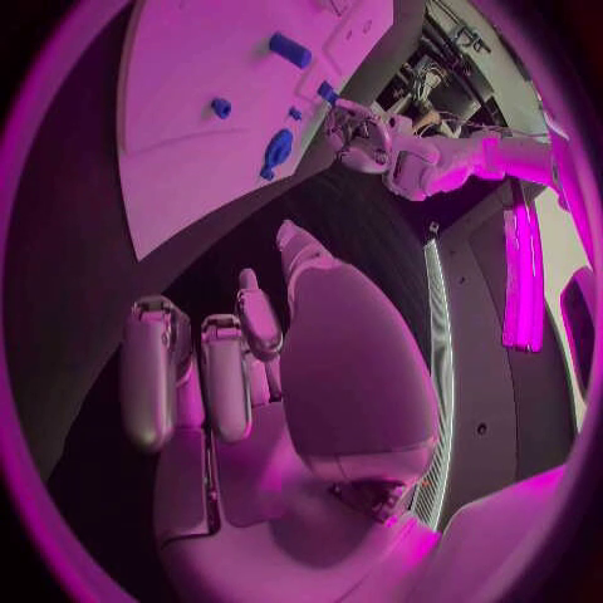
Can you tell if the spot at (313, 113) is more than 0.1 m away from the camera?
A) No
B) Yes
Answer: B) Yes
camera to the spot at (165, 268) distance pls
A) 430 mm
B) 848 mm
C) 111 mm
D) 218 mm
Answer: D) 218 mm
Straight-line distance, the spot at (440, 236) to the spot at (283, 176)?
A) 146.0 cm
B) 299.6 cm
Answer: B) 299.6 cm
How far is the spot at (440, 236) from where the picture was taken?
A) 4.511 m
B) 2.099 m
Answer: B) 2.099 m
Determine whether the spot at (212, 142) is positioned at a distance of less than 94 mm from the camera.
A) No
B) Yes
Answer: A) No
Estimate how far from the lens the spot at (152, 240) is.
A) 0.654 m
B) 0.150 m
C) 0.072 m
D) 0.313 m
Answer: B) 0.150 m
